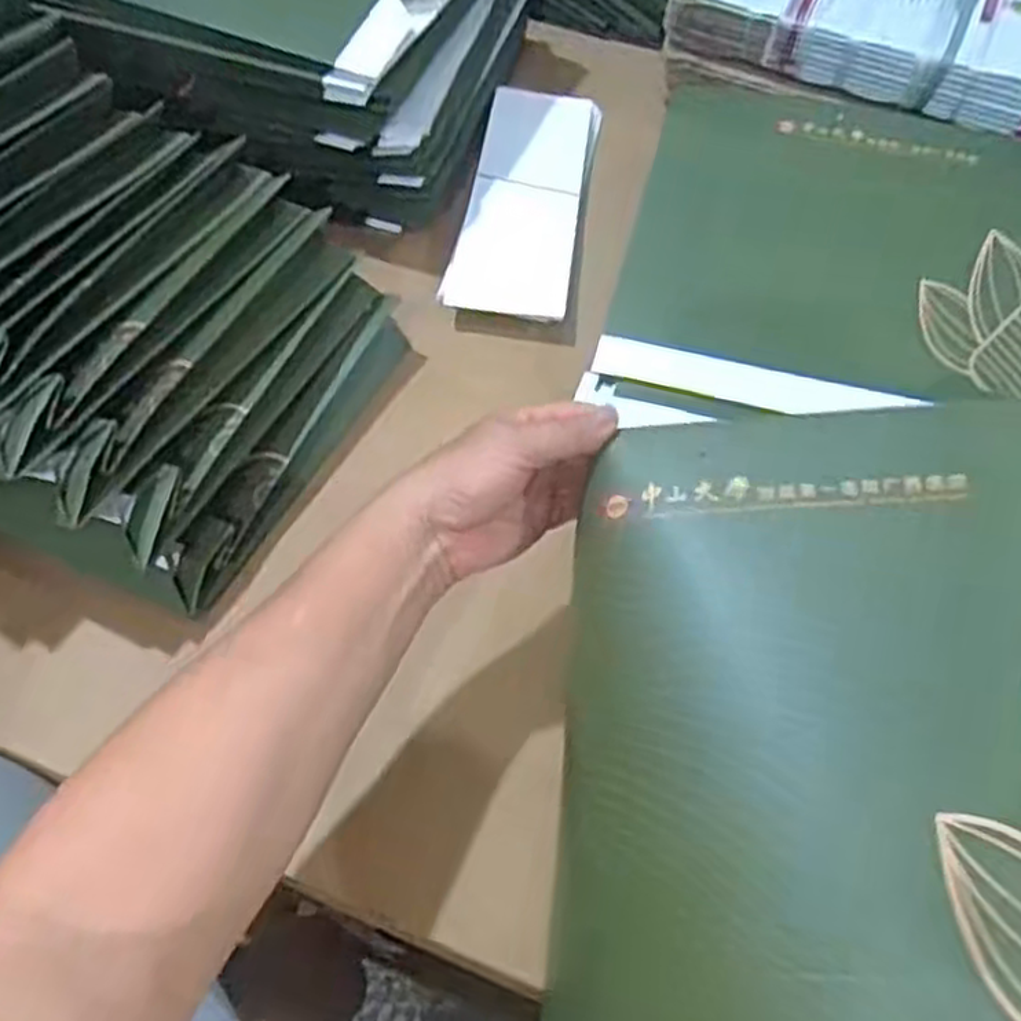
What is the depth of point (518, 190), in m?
0.74
